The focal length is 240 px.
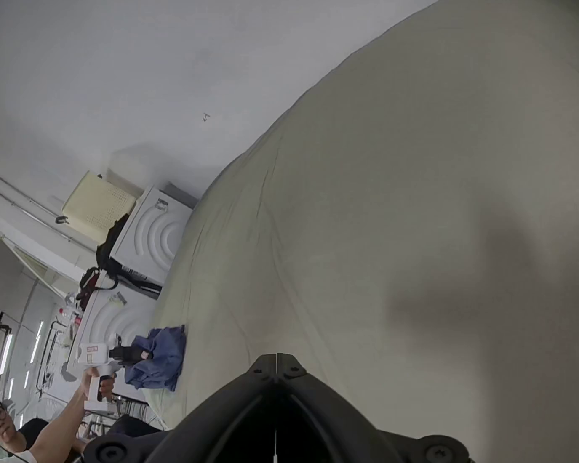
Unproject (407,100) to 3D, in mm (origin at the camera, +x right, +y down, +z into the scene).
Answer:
(188, -211, 317)

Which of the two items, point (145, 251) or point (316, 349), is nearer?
point (316, 349)

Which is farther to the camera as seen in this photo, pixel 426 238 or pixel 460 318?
pixel 426 238

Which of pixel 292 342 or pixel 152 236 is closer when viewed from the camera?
pixel 292 342

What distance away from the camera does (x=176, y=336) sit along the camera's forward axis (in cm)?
52.0

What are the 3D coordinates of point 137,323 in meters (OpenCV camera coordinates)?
(-0.786, 0.458, 1.002)

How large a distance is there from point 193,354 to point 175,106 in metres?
1.175

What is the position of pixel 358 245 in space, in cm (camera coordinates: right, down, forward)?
(7.8, 1.5, 26.2)

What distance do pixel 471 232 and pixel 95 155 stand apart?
2.059 meters

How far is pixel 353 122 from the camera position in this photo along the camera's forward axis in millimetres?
415

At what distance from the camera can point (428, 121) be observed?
263mm

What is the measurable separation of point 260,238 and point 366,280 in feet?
0.879

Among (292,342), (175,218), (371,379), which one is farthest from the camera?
(175,218)

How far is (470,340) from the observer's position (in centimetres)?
12.8

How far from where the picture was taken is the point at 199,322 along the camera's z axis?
0.495 meters

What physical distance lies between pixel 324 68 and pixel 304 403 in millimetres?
1079

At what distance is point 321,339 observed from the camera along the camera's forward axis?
232mm

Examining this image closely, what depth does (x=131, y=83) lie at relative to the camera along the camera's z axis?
927mm

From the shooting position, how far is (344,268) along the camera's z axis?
0.853 feet

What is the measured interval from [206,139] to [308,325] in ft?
4.067

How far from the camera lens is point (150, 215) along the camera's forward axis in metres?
1.290

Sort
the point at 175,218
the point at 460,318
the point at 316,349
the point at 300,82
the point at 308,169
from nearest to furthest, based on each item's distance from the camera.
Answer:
the point at 460,318 < the point at 316,349 < the point at 308,169 < the point at 300,82 < the point at 175,218

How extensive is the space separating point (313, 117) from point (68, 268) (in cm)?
225.6
